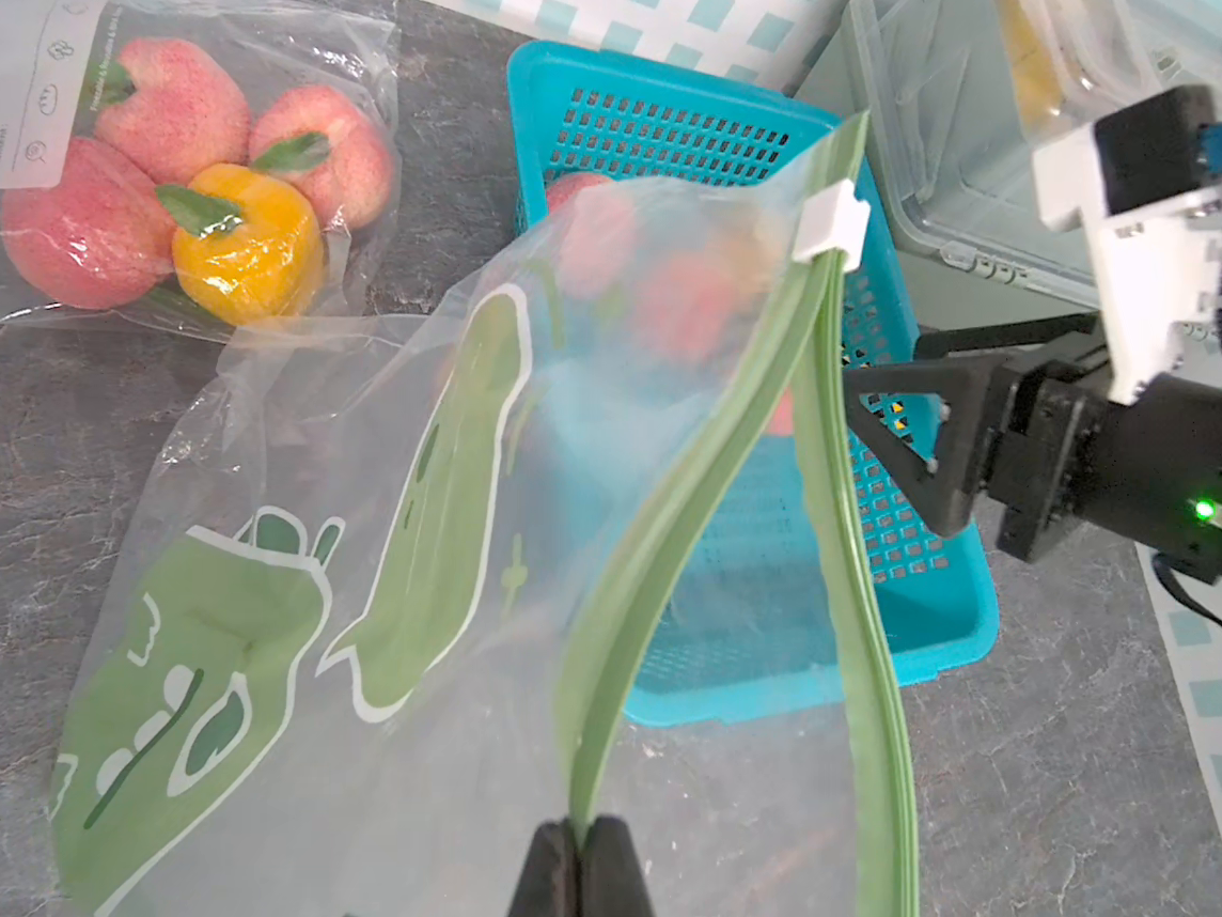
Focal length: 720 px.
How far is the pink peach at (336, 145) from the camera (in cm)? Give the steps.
True size ≈ 5.6 cm
Opposite edges: (299, 191), (363, 114)
Size in the image = sqrt((363 - 299)^2 + (191 - 114)^2) = 100 px
Distance from the camera = focal length * true size / size in the image = 720 * 5.6 / 100 = 40.3 cm
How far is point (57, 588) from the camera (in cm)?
32.6
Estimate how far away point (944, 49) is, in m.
0.49
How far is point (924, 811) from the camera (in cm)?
47.8
